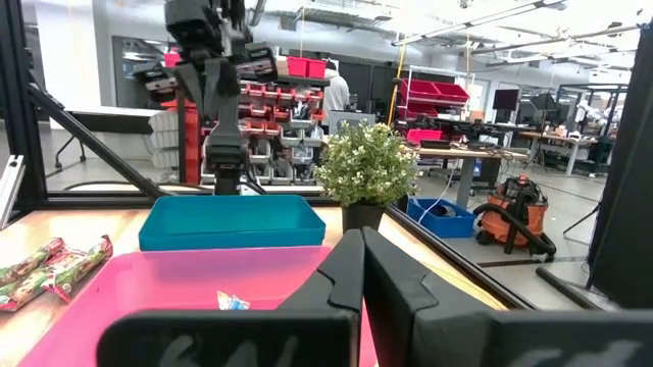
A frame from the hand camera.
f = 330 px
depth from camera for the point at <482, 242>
Approximately 272.3 centimeters.
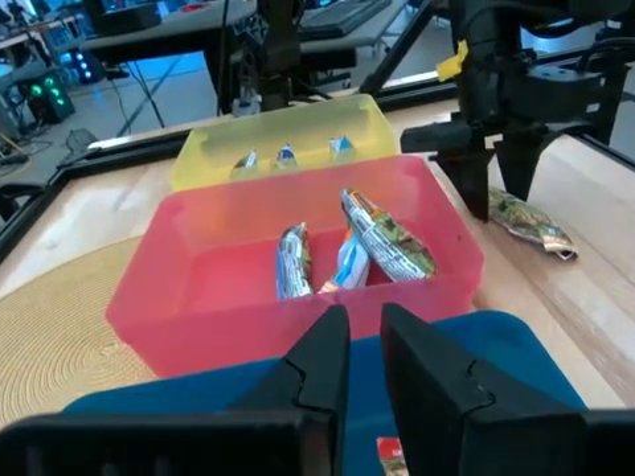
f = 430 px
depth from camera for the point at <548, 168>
Approximately 48.1 centimeters.
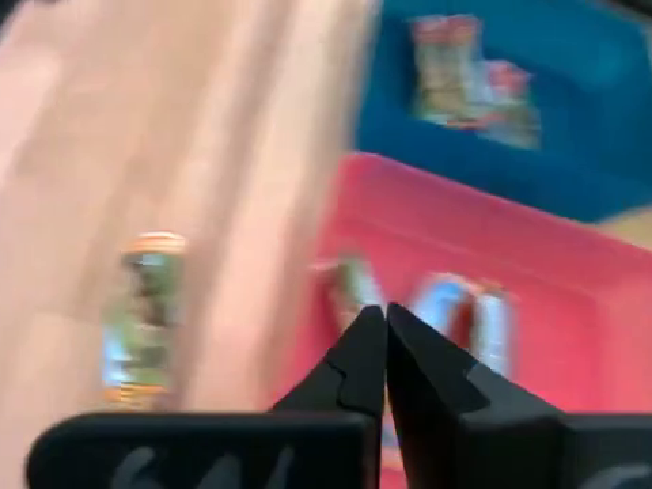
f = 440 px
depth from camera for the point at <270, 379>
Approximately 26.6 centimeters.
